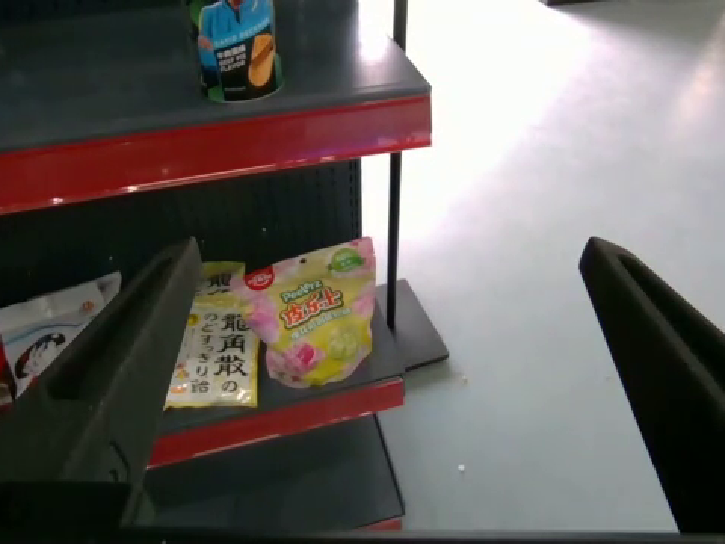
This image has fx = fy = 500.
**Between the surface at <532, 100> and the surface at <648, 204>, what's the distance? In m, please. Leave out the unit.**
0.90

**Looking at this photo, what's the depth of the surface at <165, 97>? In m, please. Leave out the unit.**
0.39

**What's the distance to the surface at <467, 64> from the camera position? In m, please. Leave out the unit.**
2.95

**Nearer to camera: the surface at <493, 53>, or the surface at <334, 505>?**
surface at <334, 505>

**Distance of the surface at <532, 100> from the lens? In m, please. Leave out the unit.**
2.63

